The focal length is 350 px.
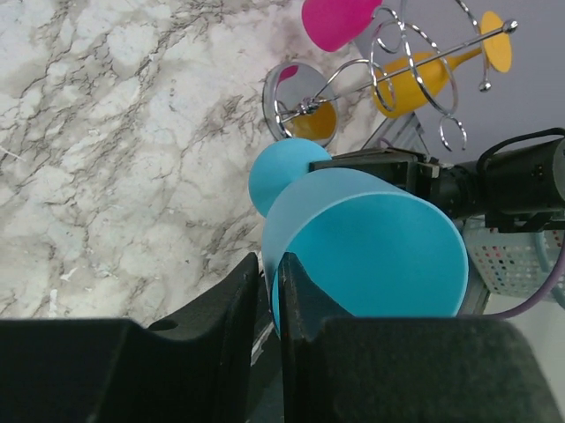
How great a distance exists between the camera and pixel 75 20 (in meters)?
0.38

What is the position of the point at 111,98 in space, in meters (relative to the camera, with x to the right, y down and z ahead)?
(-0.200, -0.136, 0.394)

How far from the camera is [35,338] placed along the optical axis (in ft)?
0.10

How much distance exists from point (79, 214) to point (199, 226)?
0.455ft

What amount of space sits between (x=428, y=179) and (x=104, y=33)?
388mm

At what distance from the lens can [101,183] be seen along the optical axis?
0.38 m

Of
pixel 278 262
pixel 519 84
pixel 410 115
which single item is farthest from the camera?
pixel 410 115

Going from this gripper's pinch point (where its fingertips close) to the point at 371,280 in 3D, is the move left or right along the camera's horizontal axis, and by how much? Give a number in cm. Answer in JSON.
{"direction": "right", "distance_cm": 5.3}

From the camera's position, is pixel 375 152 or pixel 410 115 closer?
pixel 375 152

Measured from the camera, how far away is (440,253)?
153 mm

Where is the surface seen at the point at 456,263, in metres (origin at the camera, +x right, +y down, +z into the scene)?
(0.073, 0.020, 0.147)

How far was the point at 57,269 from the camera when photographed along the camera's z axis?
355 millimetres

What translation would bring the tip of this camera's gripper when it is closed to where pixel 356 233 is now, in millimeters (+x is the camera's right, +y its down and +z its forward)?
(47, -8, 47)

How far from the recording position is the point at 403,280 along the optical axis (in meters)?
0.17

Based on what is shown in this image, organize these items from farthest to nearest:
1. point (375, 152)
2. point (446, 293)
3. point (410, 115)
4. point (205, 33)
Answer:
point (410, 115)
point (205, 33)
point (375, 152)
point (446, 293)

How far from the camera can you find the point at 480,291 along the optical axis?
0.91m

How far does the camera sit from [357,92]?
657 millimetres

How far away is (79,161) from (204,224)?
6.31 inches

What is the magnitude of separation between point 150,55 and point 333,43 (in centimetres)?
24.6

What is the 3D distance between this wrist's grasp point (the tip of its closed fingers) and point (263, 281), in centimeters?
37.1

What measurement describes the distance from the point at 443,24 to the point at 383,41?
0.12m

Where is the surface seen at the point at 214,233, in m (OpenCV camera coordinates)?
(-0.096, 0.024, 0.464)

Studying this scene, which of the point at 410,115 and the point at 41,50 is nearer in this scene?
the point at 41,50

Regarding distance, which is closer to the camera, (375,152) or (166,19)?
(375,152)

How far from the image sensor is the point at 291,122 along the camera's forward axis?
0.53m

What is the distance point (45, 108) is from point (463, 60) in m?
0.50

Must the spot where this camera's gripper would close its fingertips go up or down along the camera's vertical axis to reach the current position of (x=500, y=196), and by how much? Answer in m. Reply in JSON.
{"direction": "up", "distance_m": 0.036}
